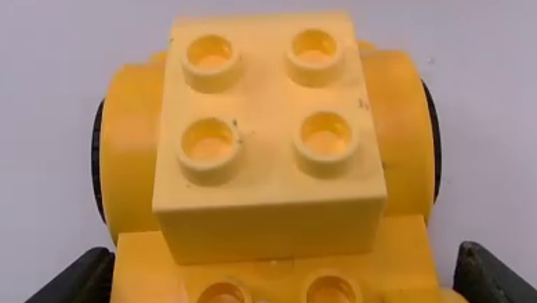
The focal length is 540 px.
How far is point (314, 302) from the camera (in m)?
0.079
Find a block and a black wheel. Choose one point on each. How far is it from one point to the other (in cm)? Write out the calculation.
Block: at (271, 172), depth ≈ 7.4 cm
Black wheel: at (95, 130), depth ≈ 9.6 cm
Offset across the image ≈ 3.2 cm
Depth offset = 9.6 - 7.4 = 2.2 cm
Distance = √(offset across the image² + depth offset²) = √(3.2² + 2.2²) = 3.9 cm
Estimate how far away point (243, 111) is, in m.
0.080
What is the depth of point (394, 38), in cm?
14.6
